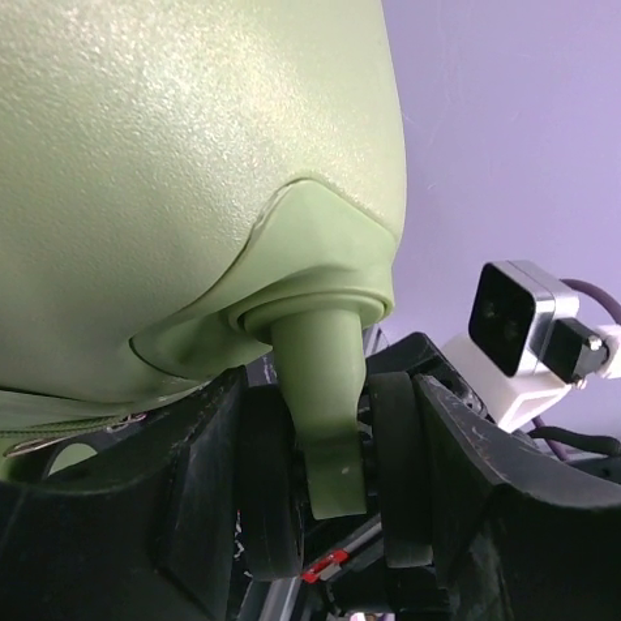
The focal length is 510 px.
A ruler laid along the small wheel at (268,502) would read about 4.6 cm.
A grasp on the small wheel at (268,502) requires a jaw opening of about 1.3 cm.
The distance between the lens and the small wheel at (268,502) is 11.9 cm.
